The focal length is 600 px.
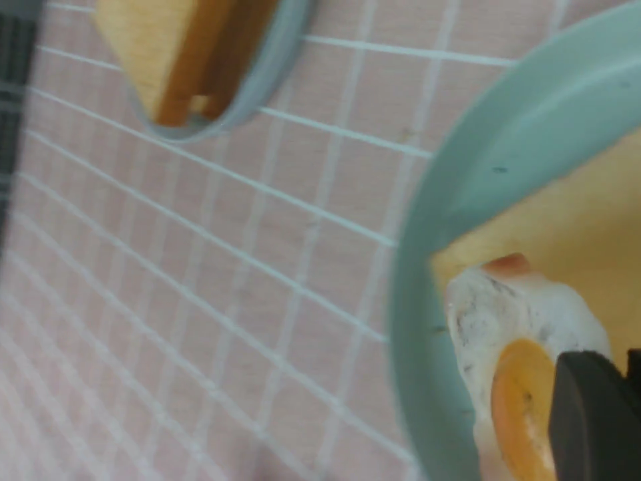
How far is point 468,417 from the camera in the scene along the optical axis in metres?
0.234

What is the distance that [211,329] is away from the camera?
0.383 meters

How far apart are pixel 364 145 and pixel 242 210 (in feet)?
0.342

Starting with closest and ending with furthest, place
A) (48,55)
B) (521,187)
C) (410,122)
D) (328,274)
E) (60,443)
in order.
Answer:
1. (521,187)
2. (410,122)
3. (328,274)
4. (60,443)
5. (48,55)

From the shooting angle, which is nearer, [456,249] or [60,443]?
[456,249]

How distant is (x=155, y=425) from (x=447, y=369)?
10.11 inches

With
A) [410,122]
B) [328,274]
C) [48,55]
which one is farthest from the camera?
[48,55]

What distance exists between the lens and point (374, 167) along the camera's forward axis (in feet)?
0.939

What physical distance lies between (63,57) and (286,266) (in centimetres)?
39.6

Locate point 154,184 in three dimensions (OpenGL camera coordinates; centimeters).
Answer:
(-11.9, 4.1, -45.2)

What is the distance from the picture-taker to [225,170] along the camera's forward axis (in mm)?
383

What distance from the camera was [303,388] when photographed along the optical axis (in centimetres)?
31.3

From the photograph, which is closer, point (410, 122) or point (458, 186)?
point (458, 186)

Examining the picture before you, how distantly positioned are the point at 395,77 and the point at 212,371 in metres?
0.210

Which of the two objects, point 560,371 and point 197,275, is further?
point 197,275

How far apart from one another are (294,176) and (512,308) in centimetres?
20.6

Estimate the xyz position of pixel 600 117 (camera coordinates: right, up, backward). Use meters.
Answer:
(0.095, 0.042, -0.200)

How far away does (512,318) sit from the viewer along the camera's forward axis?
142 mm

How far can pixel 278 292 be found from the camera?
335 millimetres

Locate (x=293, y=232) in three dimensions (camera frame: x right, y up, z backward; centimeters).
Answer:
(-1.4, 0.4, -32.9)

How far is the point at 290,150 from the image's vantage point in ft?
1.100

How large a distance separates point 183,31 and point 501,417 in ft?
0.835

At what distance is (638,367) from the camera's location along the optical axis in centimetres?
9.7
